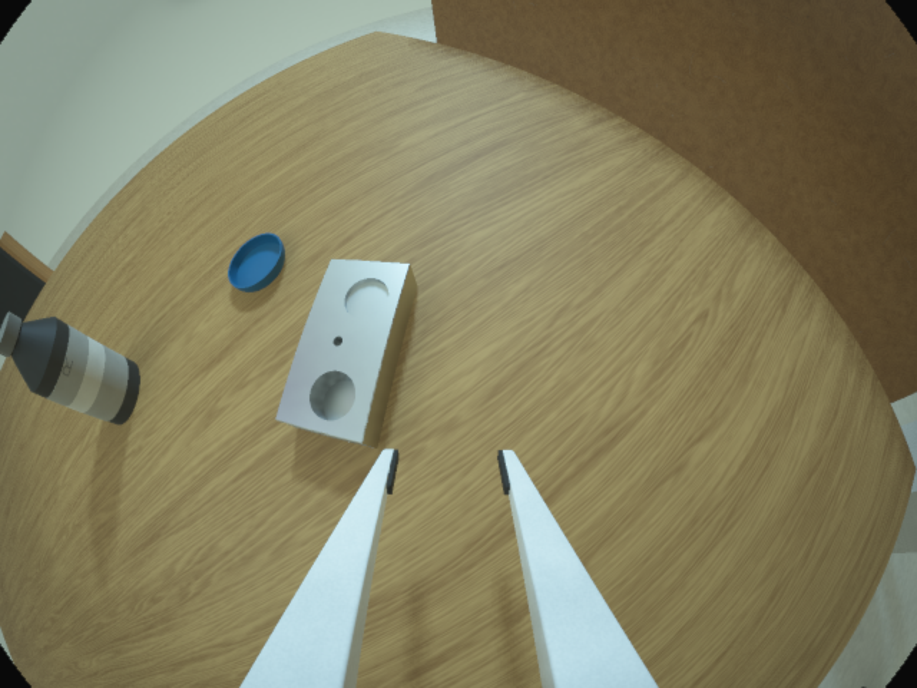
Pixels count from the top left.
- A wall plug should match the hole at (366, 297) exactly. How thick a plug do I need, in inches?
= 1.0
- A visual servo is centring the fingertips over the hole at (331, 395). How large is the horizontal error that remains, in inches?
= 2.7
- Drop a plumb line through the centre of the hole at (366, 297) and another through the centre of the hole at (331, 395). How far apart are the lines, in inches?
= 2.3
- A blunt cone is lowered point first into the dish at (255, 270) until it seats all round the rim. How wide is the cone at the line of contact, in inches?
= 1.9
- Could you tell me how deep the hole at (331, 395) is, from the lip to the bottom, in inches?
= 0.7
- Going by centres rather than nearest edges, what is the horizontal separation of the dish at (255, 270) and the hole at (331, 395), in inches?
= 5.6
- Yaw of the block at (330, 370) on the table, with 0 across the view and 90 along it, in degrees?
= 80
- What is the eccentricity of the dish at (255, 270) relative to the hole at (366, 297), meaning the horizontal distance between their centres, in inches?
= 4.7
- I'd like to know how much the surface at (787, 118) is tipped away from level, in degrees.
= 90
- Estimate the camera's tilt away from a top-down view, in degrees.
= 23
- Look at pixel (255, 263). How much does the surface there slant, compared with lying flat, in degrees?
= 0
